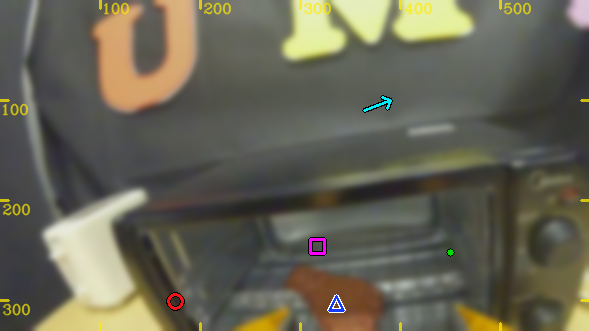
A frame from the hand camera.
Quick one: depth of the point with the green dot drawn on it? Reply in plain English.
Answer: Close to 12.7 in.
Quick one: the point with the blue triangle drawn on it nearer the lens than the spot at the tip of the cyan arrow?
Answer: Yes.
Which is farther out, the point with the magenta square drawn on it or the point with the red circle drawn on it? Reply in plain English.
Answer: I think the point with the magenta square drawn on it.
